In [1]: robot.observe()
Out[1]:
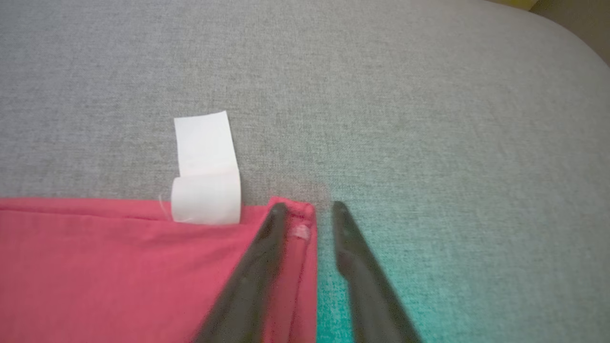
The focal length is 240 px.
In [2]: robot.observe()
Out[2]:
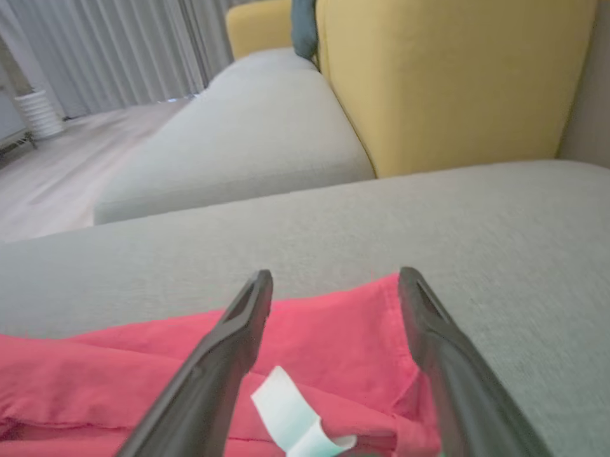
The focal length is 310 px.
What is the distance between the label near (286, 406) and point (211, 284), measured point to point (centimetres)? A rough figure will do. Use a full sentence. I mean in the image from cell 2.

Measured point to point, the label near (286, 406) and point (211, 284) are 15 cm apart.

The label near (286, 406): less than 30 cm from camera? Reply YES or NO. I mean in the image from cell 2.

YES.

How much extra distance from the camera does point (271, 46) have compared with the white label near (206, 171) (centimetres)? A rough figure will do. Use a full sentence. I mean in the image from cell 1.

The additional distance from the camera to point (271, 46), beyond the white label near (206, 171), is 4 cm.

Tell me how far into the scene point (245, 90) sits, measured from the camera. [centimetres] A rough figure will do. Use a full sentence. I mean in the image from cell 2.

The range from the camera to point (245, 90) is 113 cm.

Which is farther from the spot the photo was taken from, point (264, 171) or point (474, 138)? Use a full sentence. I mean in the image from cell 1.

Seen from the camera, of point (264, 171) and point (474, 138) the further one is point (474, 138).

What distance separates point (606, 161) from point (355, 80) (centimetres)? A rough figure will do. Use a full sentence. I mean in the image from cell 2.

Measured in 3D, the distance from point (606, 161) to point (355, 80) is 51 cm.

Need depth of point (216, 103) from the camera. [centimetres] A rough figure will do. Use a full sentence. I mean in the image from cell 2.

Point (216, 103) appears at a camera distance of 103 cm.

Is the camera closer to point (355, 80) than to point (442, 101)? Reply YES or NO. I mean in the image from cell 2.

NO.

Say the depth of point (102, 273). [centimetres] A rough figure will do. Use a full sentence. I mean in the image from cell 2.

The distance from the camera to point (102, 273) is 32 cm.

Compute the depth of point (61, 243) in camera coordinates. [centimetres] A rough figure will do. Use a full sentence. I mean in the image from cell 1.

Point (61, 243) has a depth from the camera of 9 cm.

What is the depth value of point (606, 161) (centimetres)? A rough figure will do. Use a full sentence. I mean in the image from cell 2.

Point (606, 161) sits 44 cm from the camera.

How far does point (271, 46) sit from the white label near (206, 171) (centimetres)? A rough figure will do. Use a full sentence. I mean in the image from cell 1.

Between the white label near (206, 171) and point (271, 46), the distance is 9 cm.

